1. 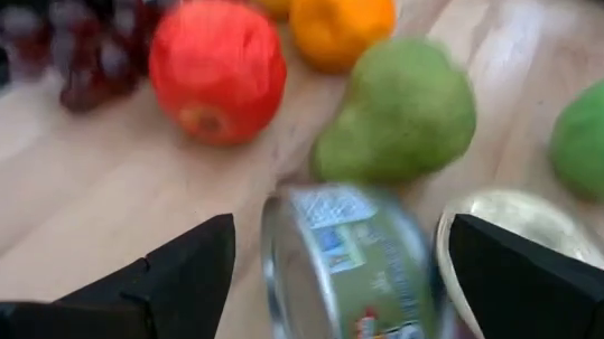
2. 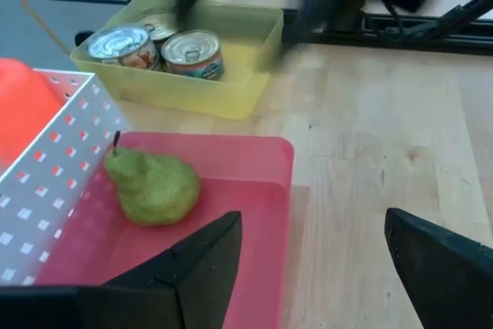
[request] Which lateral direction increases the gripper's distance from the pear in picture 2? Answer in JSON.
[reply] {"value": "right"}
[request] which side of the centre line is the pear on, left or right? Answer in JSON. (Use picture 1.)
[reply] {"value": "right"}
